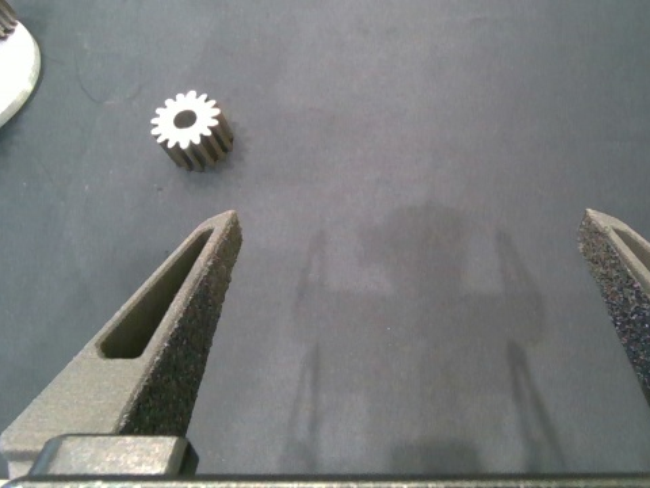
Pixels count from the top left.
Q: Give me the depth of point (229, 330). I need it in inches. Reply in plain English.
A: Close to 9.5 inches.
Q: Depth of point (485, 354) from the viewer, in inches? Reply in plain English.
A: About 8.5 inches.
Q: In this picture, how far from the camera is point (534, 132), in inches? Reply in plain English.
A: Point (534, 132) sits about 10.2 inches away.
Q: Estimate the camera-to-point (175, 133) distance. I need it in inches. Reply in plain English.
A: It's 10.6 inches away.
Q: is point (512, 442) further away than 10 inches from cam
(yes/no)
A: No
